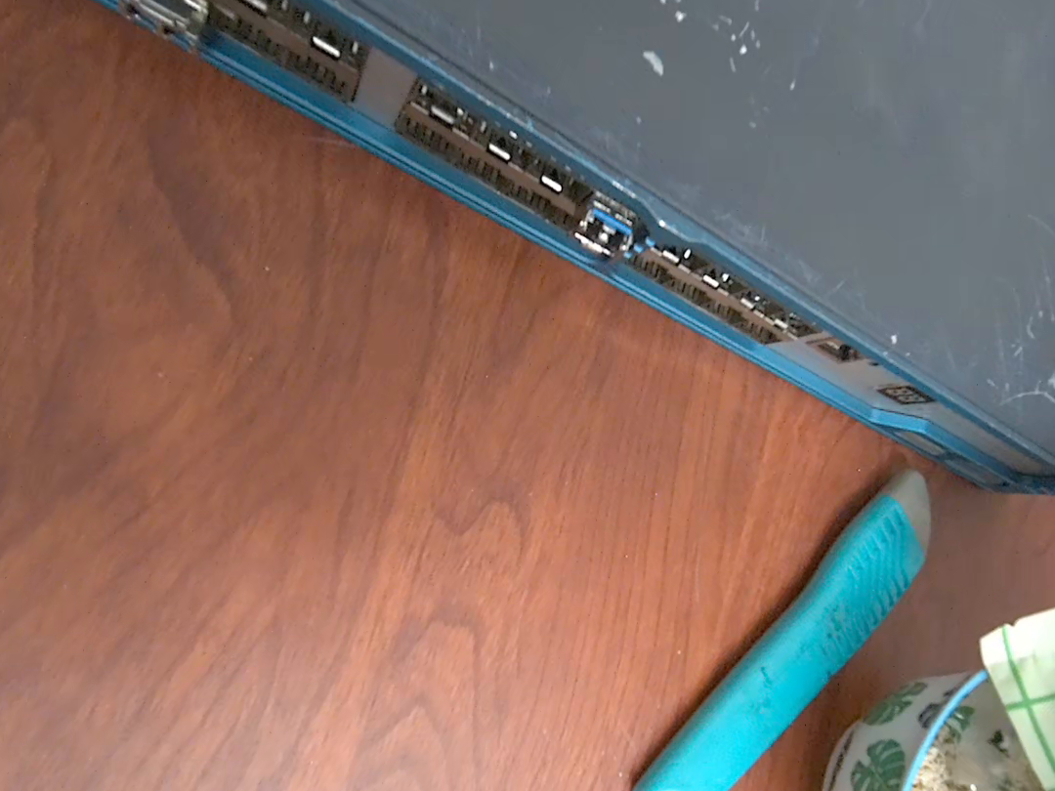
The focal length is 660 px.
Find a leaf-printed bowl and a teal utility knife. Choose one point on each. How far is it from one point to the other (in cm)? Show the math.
Leaf-printed bowl: at (881, 751), depth: about 21.1 cm
Teal utility knife: at (874, 560), depth: about 23.4 cm
Gap in the image plane: about 5.5 cm
Depth gap = 23.4 - 21.1 = 2.3 cm
Total distance = sqrt(gap in the image plane^2 + depth gap^2) = sqrt(5.5^2 + 2.3^2) = 6.0 cm
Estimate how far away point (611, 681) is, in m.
0.201
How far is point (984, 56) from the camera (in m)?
0.209
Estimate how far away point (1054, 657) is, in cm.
19.5
